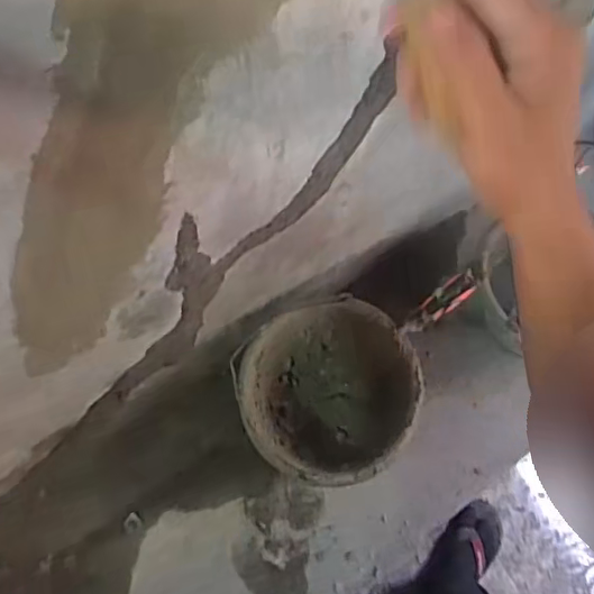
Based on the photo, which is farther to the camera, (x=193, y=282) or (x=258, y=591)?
(x=258, y=591)

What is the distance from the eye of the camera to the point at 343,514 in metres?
0.964

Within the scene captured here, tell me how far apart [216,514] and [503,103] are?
32.55 inches

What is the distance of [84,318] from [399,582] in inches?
42.65

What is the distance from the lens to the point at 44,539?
95.6cm

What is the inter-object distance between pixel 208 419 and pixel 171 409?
0.204 ft

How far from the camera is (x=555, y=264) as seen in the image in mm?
350

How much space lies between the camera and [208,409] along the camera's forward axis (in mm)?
1027

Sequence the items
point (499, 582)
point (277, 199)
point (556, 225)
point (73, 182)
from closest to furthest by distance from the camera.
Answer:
point (556, 225), point (73, 182), point (277, 199), point (499, 582)

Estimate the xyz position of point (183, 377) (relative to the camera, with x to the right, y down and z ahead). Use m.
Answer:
(-0.187, 0.133, 1.035)

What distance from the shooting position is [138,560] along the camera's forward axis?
0.949 m

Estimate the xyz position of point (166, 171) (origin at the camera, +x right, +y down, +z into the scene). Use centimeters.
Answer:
(-11.4, -11.0, 54.6)

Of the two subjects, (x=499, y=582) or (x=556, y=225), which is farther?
(x=499, y=582)

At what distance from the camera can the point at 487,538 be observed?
149.1 cm

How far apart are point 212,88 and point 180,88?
0.100ft

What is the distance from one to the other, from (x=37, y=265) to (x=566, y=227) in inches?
16.86

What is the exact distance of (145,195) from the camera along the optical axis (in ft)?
1.823

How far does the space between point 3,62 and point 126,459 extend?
740mm

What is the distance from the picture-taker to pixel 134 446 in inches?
39.40

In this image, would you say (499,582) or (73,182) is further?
(499,582)

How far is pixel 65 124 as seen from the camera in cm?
44.0

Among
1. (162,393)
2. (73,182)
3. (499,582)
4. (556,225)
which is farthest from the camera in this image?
(499,582)

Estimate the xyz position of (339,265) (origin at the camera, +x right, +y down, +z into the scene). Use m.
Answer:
(0.068, -0.050, 0.995)
